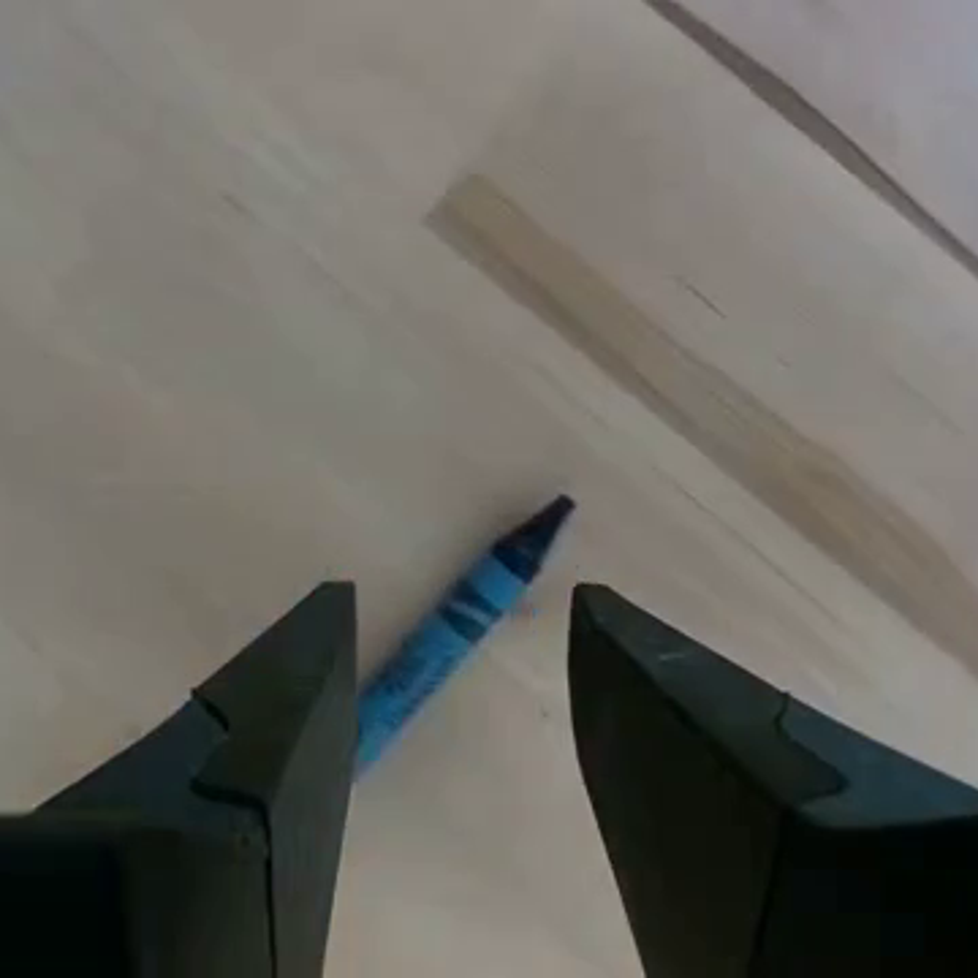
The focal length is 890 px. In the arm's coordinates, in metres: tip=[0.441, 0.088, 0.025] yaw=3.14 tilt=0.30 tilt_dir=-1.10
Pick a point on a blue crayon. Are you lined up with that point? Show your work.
Blue crayon: pixel (490, 588)
Spot straight below the gripper: (486, 596)
Error right in the picture: about 0.001 m
Error up in the picture: about 0.001 m
Picture right, in the arm's axes = (cos(yaw), sin(yaw)) = (cos(3.14), sin(3.14)) = (-1.000, 0.002)
Picture up, in the arm's axes = (-sin(yaw), cos(yaw)) = (-0.002, -1.000)
Move = error right * picture right + error up * picture up = 0.001 * (-1.000, 0.002) + 0.001 * (-0.002, -1.000) = (-0.001, -0.001) m
New position = tip + move = (0.441, 0.088) + (-0.001, -0.001) = (0.440, 0.087) m
Length of the move = sqrt((-0.001)^2 + (-0.001)^2) = 0.001 m
Lined up (within 0.02 m)? 0.001 < 0.02, so yes
